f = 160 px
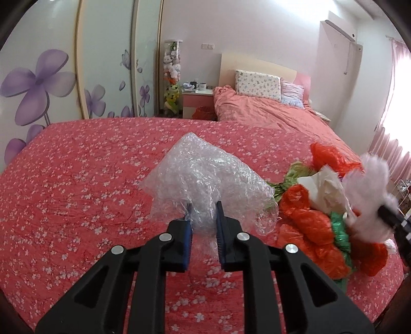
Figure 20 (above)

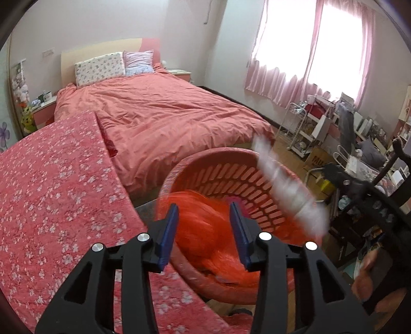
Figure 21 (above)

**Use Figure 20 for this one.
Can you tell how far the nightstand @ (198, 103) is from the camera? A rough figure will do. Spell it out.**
seven feet

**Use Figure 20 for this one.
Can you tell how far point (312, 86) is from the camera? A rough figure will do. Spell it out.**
seven feet

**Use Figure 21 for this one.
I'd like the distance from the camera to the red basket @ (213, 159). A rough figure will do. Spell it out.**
one foot

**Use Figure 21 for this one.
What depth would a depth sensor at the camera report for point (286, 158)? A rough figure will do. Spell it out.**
six feet

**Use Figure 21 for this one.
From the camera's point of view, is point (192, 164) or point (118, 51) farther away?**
point (118, 51)

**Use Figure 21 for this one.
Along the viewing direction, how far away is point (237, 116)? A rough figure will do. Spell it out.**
four feet

